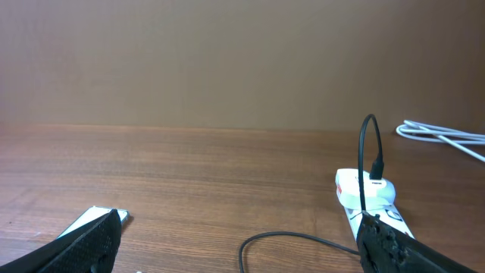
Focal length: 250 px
> Tell me how far the end effector's fingertips are from the phone at pixel (x=93, y=211). In centimeters, please. Don't use digits.
thirty-six centimetres
